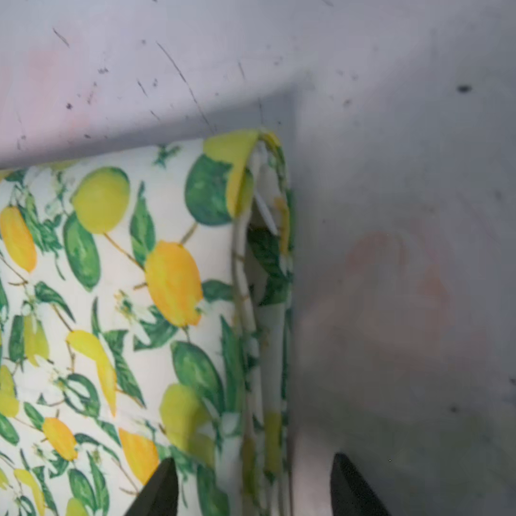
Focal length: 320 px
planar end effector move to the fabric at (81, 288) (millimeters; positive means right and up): (-57, 37)
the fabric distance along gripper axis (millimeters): 35
